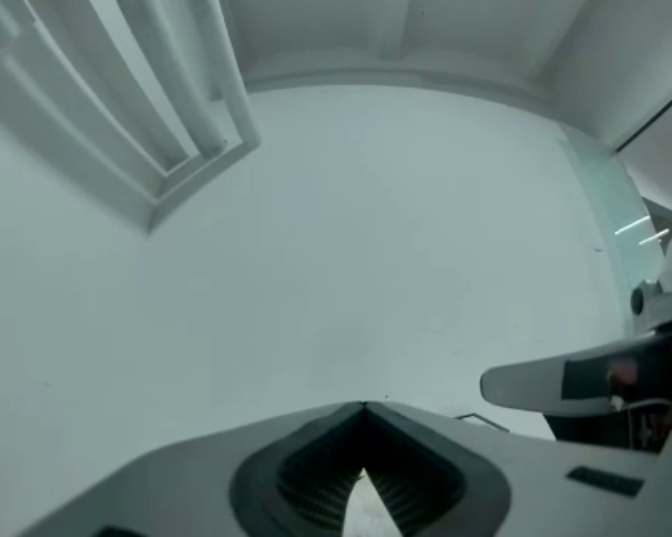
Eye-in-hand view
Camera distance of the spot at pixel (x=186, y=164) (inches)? 39.7 in
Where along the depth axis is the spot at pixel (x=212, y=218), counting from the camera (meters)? 0.899 m
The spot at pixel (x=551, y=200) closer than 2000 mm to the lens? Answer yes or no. yes
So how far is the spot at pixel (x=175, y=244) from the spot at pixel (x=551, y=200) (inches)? 71.8 in
